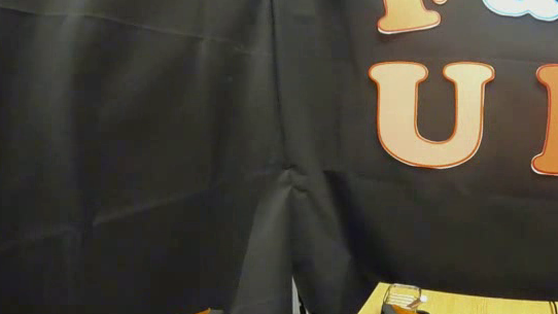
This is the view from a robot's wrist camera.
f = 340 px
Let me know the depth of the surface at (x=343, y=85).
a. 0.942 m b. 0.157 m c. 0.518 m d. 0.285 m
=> a.
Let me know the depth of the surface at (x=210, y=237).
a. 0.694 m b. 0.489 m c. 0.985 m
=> a.
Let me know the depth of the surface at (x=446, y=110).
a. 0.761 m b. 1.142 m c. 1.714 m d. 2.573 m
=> a.
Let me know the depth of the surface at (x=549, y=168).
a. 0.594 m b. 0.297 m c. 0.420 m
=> a.
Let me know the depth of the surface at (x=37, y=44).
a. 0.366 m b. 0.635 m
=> a.
